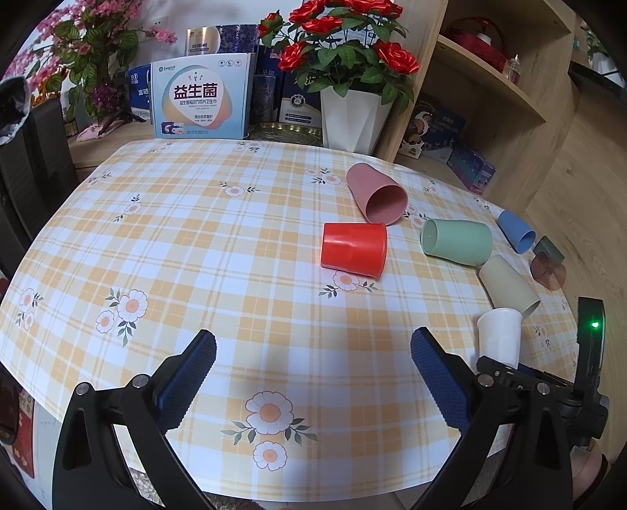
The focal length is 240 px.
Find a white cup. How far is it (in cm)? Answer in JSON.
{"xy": [499, 326], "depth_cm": 20.5}
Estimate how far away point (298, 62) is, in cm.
34.2
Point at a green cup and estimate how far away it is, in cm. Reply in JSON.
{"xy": [462, 241], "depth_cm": 29.9}
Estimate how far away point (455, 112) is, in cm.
66.2
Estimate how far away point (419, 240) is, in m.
0.358
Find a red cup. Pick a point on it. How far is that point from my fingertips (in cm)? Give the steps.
Where the fingertips would meet: pixel (311, 323), depth ≈ 13.1 cm
Red cup: pixel (356, 248), depth ≈ 24.6 cm
Forward = object depth - fingertip depth = 24.6 - 13.1 = 11.5 cm
Right of the fingertips ≈ 4.6 cm
Down from the fingertips ≈ -4.7 cm
Distance = sqrt(forward^2 + right^2 + down^2) = sqrt(11.5^2 + 4.6^2 + (-4.7)^2) = 13.2 cm
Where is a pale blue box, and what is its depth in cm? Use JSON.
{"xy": [201, 94], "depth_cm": 44.6}
